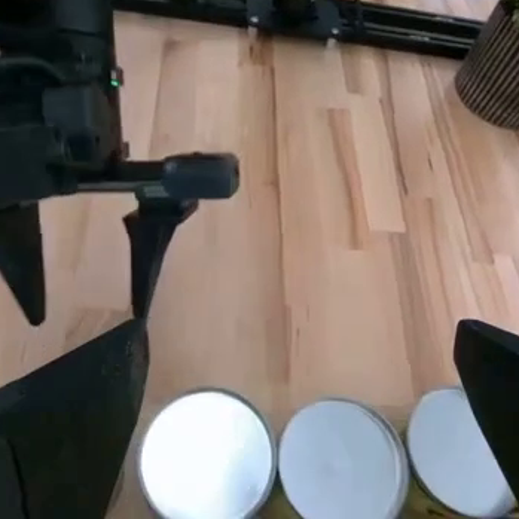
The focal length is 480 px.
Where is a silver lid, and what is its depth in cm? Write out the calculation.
Location: (205, 454)
Edge pixels: (139, 454), (275, 454)
Size in the image = 275 - 139 = 136 px
True size ~ 6.7 cm
Depth = focal length * true size / size in the image = 480 * 6.7 / 136 = 23.6 cm
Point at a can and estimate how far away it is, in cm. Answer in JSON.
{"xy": [457, 473], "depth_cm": 25.2}
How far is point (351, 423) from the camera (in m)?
0.255
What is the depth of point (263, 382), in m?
0.399
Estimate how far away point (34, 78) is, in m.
0.213
